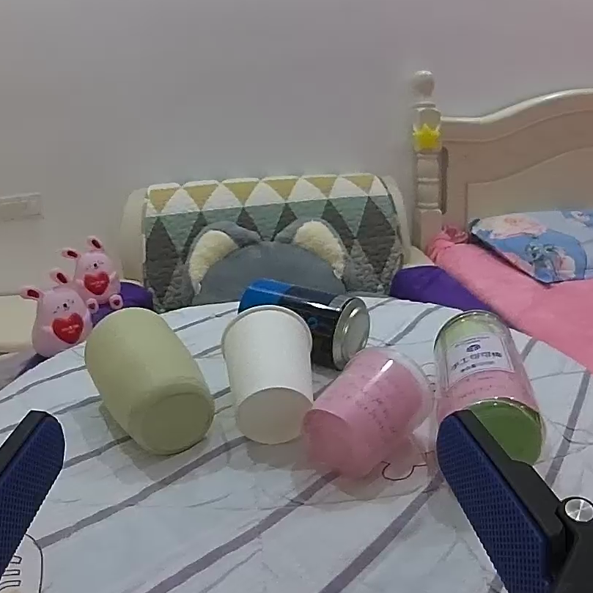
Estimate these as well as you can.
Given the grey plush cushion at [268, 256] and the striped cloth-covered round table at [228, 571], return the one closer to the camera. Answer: The striped cloth-covered round table
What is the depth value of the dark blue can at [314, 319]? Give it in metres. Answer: 0.376m
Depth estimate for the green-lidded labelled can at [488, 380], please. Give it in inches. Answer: 9.1in
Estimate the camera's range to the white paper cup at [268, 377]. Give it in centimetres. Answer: 28.9cm
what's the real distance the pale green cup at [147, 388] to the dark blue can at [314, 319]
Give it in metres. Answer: 0.159m
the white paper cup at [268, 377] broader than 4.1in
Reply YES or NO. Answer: NO
